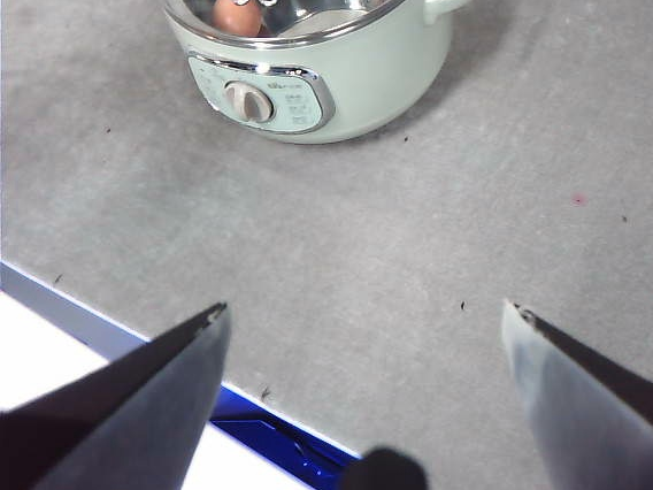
**On which side of the gripper's jaws does the egg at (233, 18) appear in the photo, left or right?**
left

**Seen in this image, does the pot at (313, 39) lie left or right of the gripper?**
left

